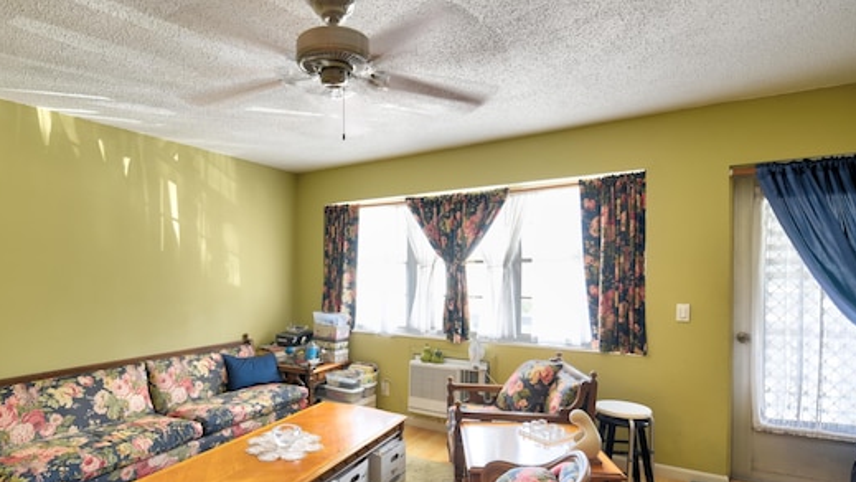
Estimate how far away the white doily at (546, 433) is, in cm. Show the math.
Edges: (518, 428), (574, 441)
True size: about 32.0 cm
Size in the image = sqrt((574 - 518)^2 + (441 - 428)^2) = 57 px
Focal length: about 450 px
Depth = focal length * true size / size in the image = 450 * 32.0 / 57 = 252.6 cm
